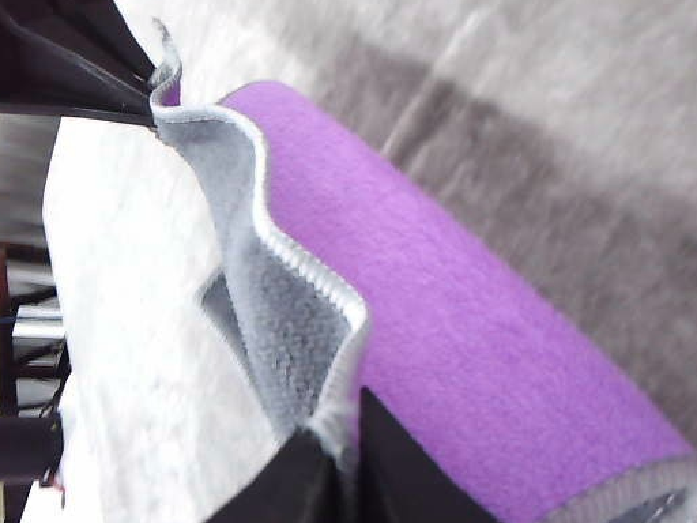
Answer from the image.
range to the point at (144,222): 470 millimetres
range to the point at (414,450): 99 millimetres
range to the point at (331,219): 171 millimetres
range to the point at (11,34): 230 millimetres
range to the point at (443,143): 218 millimetres
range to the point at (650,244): 153 millimetres
